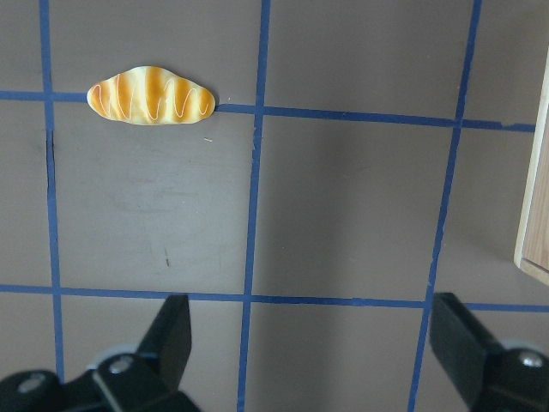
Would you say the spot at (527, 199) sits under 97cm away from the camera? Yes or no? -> Yes
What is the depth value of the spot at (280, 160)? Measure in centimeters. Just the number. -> 47.1
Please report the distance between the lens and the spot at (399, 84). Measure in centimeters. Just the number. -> 45.9
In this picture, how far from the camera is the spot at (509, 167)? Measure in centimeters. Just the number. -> 48.8
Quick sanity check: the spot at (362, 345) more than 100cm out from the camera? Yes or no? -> No
